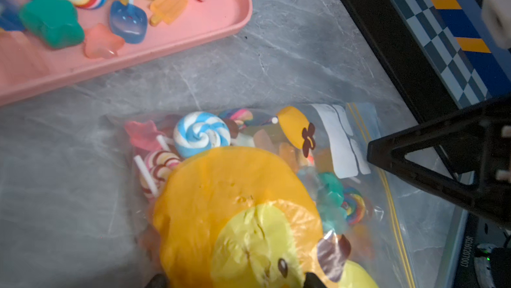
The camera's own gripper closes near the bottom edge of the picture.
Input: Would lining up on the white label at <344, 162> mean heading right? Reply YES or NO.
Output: YES.
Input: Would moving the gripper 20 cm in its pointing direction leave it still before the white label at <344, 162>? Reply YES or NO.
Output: NO.
